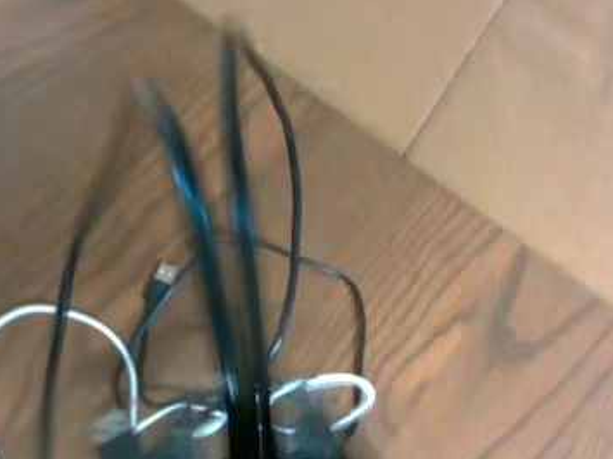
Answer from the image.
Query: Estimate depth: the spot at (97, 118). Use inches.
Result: about 17.2 in
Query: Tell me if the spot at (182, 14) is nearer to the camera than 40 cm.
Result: no
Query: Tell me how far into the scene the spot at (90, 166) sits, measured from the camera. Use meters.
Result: about 0.416 m
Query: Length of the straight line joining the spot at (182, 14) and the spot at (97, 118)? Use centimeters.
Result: about 14.0 cm
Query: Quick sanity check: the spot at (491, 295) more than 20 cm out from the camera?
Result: yes
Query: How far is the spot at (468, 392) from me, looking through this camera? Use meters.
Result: about 0.393 m
